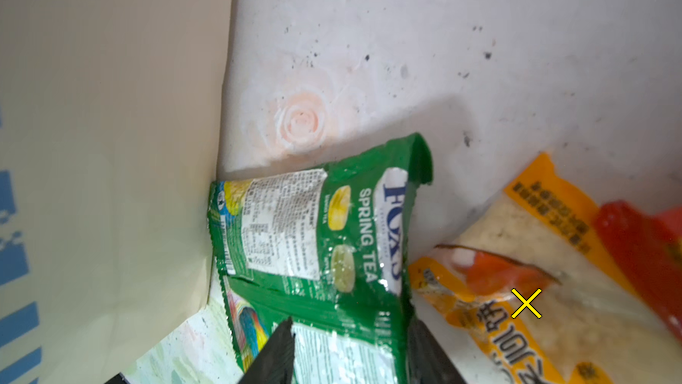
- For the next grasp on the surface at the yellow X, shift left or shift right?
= right
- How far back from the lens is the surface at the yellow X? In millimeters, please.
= 95
